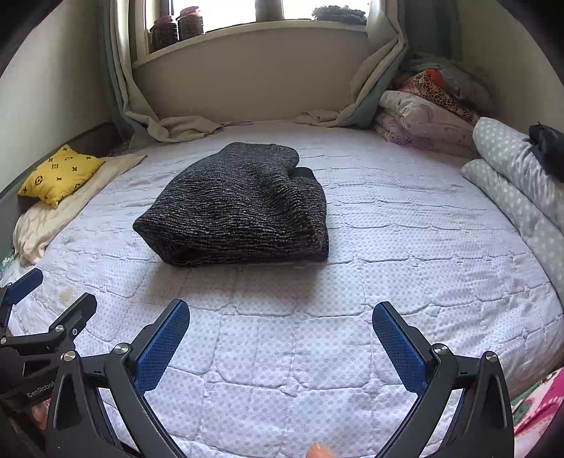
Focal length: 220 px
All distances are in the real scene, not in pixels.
**Question:** Based on this photo, what's the distance between the spot at (x=222, y=202) and the spot at (x=112, y=179)? Roughly is fine.
**Answer:** I get 29 inches.

**Question:** Tell me how far into the scene the spot at (x=335, y=58) sits, measured from the camera. Roughly is fine.
**Answer:** I'd say 27 inches.

**Question:** Out of the spot at (x=384, y=324) and the spot at (x=112, y=179), which is closer in?
**Answer:** The nearer one is the spot at (x=384, y=324).

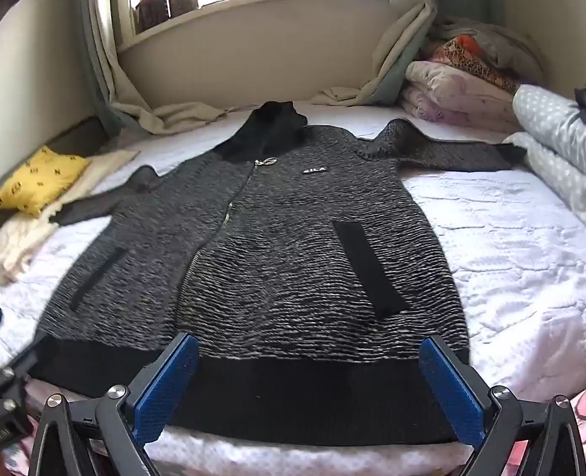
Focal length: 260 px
**Question:** Based on this photo, what's the distance between the spot at (x=463, y=205) and the spot at (x=401, y=166)? Roughly is fine.
**Answer:** I get 5 inches.

**Question:** Tell me how far into the scene the spot at (x=401, y=166) sits, measured from the camera. Roughly is fine.
**Answer:** I'd say 16 inches.

**Question:** Out of the spot at (x=162, y=364) and the spot at (x=272, y=113), which is closer in?
**Answer:** The nearer one is the spot at (x=162, y=364).

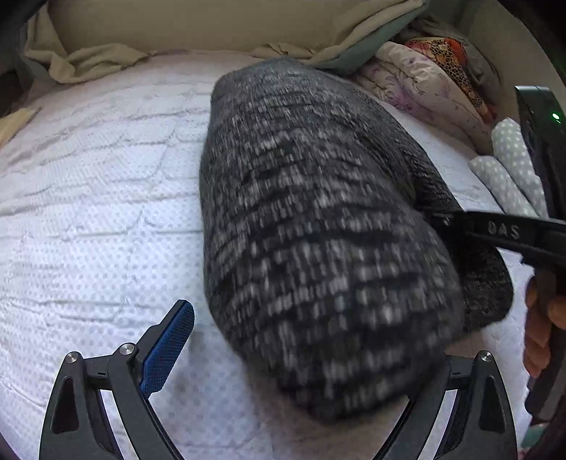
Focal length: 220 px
**Question:** Based on this photo, what's the distance between the spot at (x=107, y=138) and the spot at (x=190, y=183)? Roughly is fine.
**Answer:** I get 7 inches.

**Question:** Tell me how far into the scene the spot at (x=146, y=369) sits, measured from the camera. Roughly is fine.
**Answer:** I'd say 2 inches.

**Question:** Out of the spot at (x=266, y=420) and the spot at (x=129, y=307), which is closer in?
**Answer:** The nearer one is the spot at (x=266, y=420).

